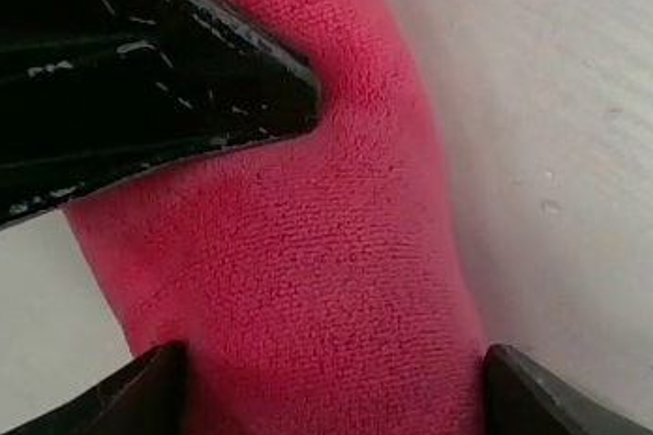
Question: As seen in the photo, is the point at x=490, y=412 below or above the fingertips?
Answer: below

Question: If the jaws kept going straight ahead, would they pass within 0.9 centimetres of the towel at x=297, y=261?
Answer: no

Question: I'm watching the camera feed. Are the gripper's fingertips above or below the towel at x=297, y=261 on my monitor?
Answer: below

